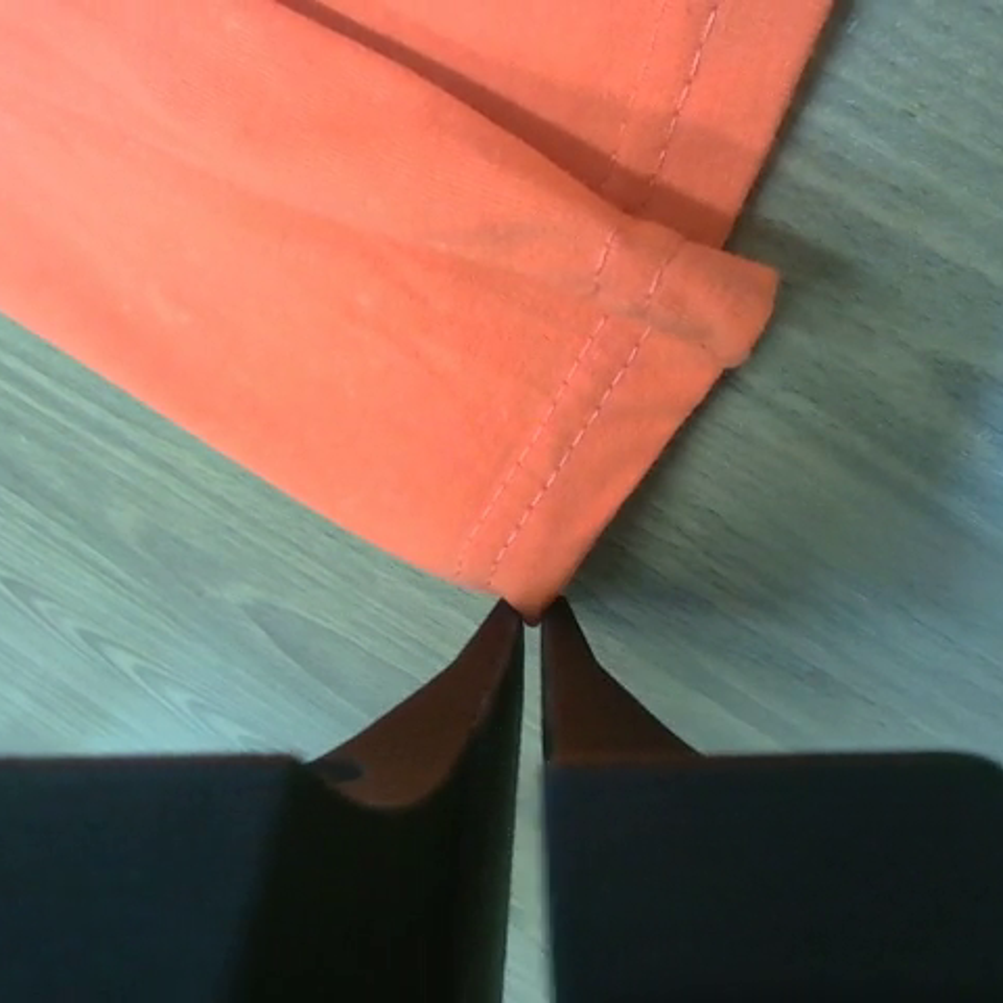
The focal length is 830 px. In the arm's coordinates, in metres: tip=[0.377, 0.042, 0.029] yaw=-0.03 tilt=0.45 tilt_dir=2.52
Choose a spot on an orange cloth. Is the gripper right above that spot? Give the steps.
Orange cloth: at (393, 245)
Spot straight below the gripper: (552, 583)
Offset right in the picture ≈ -0.024 m
Offset up in the picture ≈ 0.062 m
Picture right, in the arm's axes = (cos(yaw), sin(yaw)) = (cos(-0.03), sin(-0.03)) = (1.000, -0.030)
Picture up, in the arm's axes = (-sin(yaw), cos(yaw)) = (0.030, 1.000)
Move = offset right · picture right + offset up · picture up = -0.024 · (1.000, -0.030) + 0.062 · (0.030, 1.000) = (-0.022, 0.063) m
New position = tip + move = (0.377, 0.042) + (-0.022, 0.063) = (0.355, 0.105) m
Length of the move = √((-0.022)² + 0.063²) = 0.067 m
Lined up (within 0.02 m)? 0.067 ≥ 0.02, so no
